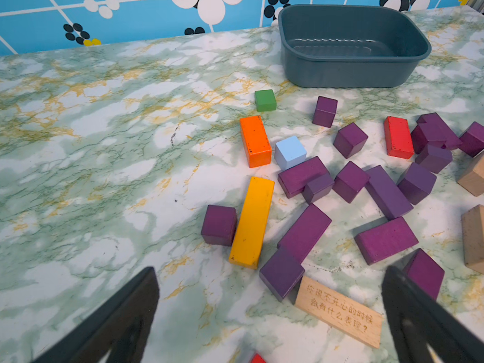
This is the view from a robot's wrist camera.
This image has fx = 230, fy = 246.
- From fingertips to the inscribed tan block at (338, 310), what's the distance in centimeters? Round it. Don't use digits.
- Sixteen centimetres
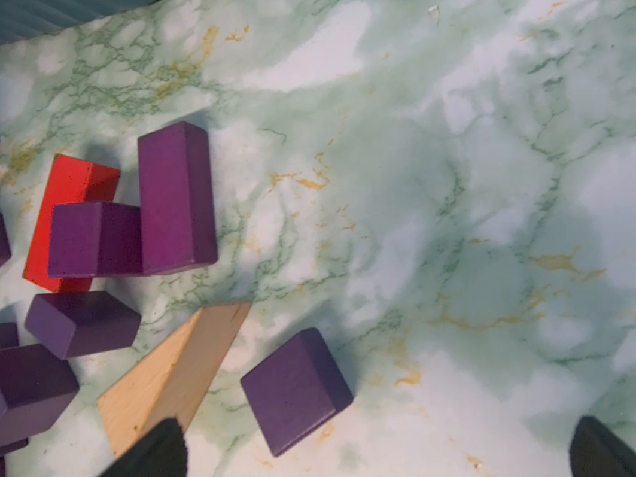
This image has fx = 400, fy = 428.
- From fingertips to the tan wedge, what's the distance in centimeters? Round it. Don't use digits.
- Nine centimetres
